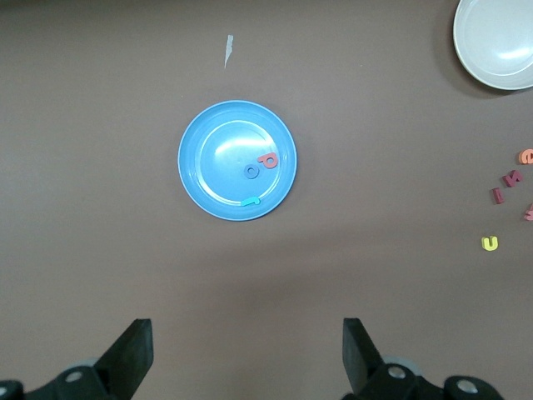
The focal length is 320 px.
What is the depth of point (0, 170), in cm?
56.6
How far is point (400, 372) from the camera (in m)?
0.102
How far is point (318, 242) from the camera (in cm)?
57.0
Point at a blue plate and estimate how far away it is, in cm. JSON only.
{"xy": [219, 155], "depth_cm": 55.0}
